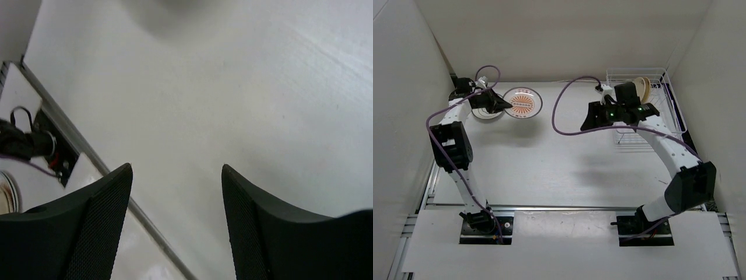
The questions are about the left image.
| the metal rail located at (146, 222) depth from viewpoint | 442mm |
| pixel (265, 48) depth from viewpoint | 312mm |
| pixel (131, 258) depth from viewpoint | 460mm |
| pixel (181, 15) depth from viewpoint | 374mm |
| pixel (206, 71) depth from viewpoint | 358mm |
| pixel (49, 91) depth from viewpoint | 578mm |
